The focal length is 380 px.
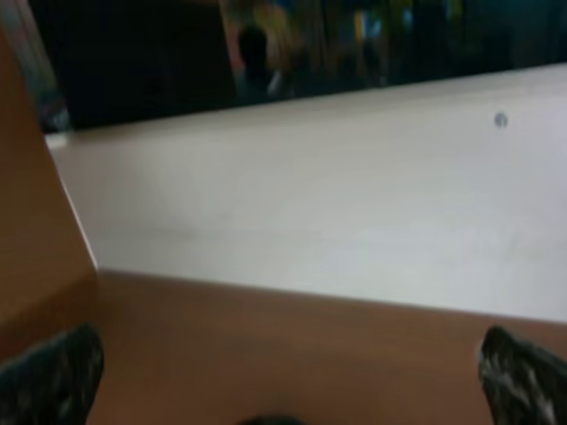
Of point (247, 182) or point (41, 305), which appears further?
point (41, 305)

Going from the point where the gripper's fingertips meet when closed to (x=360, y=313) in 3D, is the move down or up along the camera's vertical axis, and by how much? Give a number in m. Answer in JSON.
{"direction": "down", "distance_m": 0.157}

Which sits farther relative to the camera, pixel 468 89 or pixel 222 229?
pixel 222 229

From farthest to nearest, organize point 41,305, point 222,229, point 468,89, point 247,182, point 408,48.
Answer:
point 41,305 → point 222,229 → point 247,182 → point 408,48 → point 468,89

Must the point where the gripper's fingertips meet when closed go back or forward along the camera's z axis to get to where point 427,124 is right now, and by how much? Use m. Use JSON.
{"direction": "forward", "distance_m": 0.490}

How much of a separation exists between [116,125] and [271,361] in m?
0.671

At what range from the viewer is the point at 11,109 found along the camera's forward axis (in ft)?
3.082

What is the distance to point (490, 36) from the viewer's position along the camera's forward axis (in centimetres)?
58.4

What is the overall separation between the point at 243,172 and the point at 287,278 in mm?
242

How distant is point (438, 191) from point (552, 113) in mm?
185

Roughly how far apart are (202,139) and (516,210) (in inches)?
22.93

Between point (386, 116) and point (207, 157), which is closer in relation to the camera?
point (386, 116)

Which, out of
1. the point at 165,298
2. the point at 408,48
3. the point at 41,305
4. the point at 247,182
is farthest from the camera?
the point at 41,305

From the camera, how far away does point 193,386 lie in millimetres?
617

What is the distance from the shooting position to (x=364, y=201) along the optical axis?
67.9cm

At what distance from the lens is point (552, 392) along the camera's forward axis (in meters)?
0.069

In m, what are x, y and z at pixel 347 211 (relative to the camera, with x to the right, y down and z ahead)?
(0.118, -0.001, 0.701)

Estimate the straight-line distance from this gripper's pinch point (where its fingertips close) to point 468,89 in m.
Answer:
0.568

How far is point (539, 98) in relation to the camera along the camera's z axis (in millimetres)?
510

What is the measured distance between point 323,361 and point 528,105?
1.597 ft

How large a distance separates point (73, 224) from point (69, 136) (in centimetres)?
24.7

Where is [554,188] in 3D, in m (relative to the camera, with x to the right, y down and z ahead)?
(0.390, -0.035, 0.539)

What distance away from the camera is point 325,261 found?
76.3cm

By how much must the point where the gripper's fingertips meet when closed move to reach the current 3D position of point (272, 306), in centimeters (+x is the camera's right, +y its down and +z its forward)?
(-2.4, 16.1, 70.3)

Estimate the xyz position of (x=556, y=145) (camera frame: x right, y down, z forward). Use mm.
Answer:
(380, -93, 520)

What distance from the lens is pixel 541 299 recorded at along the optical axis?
23.75 inches

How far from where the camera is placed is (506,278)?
0.616 m
